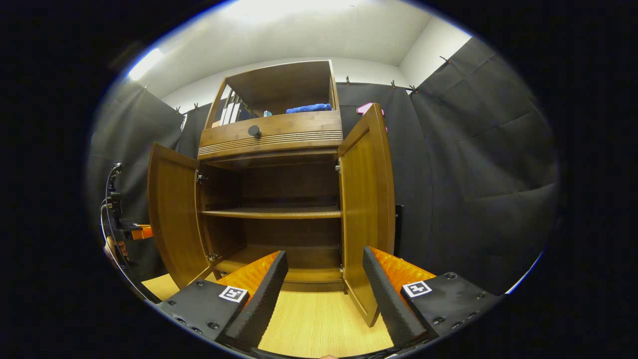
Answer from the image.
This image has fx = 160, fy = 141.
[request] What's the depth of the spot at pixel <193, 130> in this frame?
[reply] 39.2 in
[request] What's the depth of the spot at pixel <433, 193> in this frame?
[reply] 35.3 in
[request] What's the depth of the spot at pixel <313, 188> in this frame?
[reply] 32.9 in
